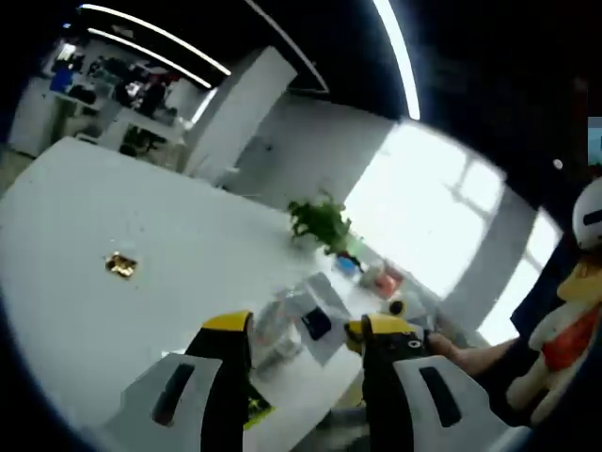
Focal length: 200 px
Measured in 3D, the distance from the spot at column 162, row 266 to the spot at column 274, row 194 is 2.9 m.
The difference in camera distance, the spot at column 410, row 280 minus the spot at column 175, row 190, is 1.3 m.
In this photo, of the spot at column 162, row 266 and the spot at column 446, row 248, the more distant one is the spot at column 446, row 248.
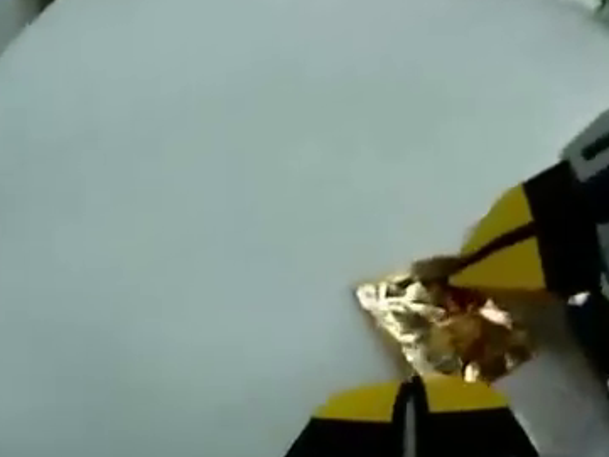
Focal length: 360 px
Measured in 3D, the distance from the spot at column 538, row 279 to the spot at column 188, row 144 is 0.2 m.
In this photo, of the spot at column 188, row 144 and the spot at column 112, row 331, the more distant one is the spot at column 188, row 144.
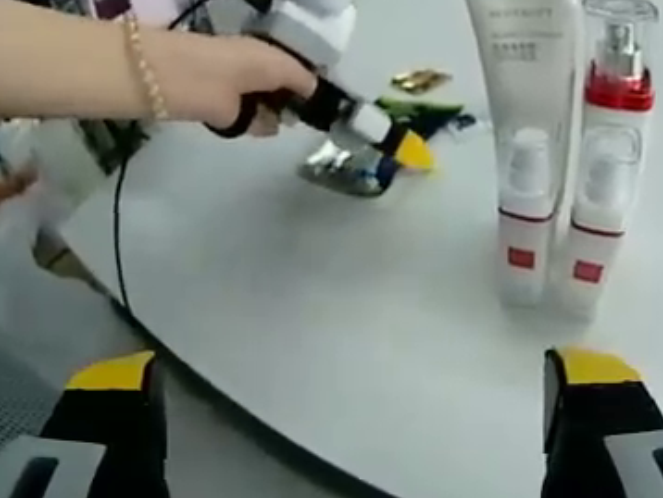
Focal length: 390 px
Measured in 3D, the distance from the spot at column 350, row 404 to the spot at column 643, row 302 is 0.2 m.
In this photo, of the spot at column 626, row 62 and the spot at column 350, row 404, the more distant one is the spot at column 350, row 404.
